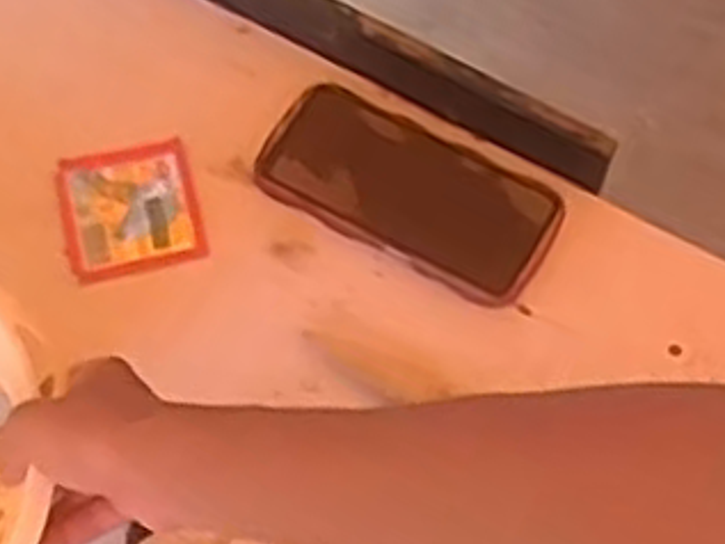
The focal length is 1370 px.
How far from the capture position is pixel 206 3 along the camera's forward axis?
85.4 centimetres

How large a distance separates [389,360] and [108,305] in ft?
0.52

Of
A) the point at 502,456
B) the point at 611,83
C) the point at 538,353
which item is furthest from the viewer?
the point at 611,83

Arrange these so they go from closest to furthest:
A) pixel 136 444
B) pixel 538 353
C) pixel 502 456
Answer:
pixel 502 456, pixel 136 444, pixel 538 353

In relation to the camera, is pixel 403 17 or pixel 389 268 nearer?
pixel 389 268

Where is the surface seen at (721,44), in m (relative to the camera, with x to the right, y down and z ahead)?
(0.460, -0.292, 1.798)

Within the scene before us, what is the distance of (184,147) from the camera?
80.2 cm

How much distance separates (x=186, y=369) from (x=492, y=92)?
238mm

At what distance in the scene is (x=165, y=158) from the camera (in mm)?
798

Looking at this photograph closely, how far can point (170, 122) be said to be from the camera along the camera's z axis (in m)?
0.81

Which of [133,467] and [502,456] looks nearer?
[502,456]

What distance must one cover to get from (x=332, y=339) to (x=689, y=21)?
47.86 inches

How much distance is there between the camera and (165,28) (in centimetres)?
84.9

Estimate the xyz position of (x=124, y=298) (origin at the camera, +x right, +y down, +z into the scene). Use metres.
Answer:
(-0.133, 0.015, 0.759)

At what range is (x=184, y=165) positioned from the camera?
0.80 m

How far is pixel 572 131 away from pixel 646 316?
11.5cm

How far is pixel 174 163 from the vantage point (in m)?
0.80

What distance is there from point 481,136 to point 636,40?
1022mm

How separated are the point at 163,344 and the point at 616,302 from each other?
0.25m

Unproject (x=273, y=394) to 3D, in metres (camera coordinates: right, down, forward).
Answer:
(-0.048, 0.065, 0.731)

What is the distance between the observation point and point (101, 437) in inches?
21.23

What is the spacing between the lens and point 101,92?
82.3 cm
